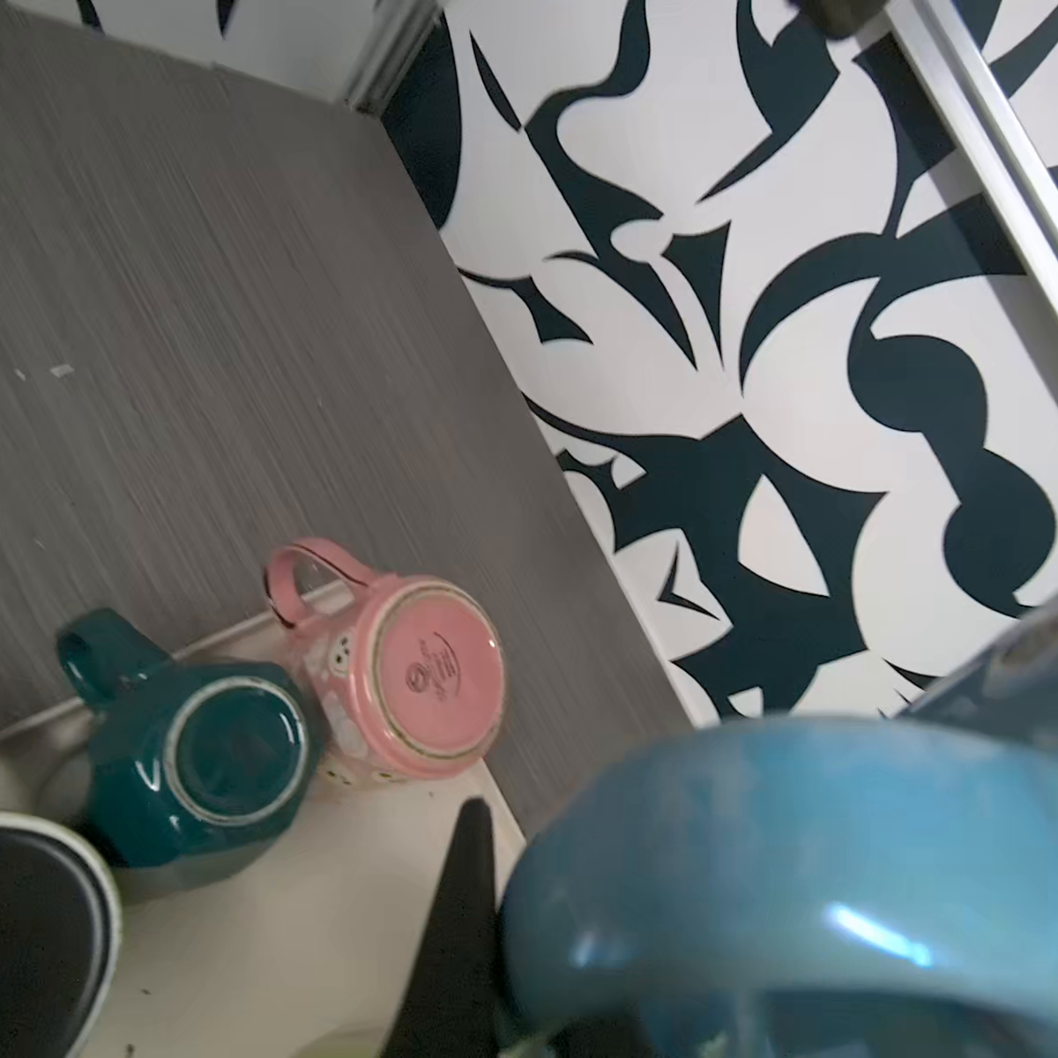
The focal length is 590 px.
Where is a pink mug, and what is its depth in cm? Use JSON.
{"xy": [398, 663], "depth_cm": 25.8}
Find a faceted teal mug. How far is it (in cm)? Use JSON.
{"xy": [204, 743], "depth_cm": 20.1}
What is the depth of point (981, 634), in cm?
48.8
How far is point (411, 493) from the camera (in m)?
0.456
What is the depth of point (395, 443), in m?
0.464
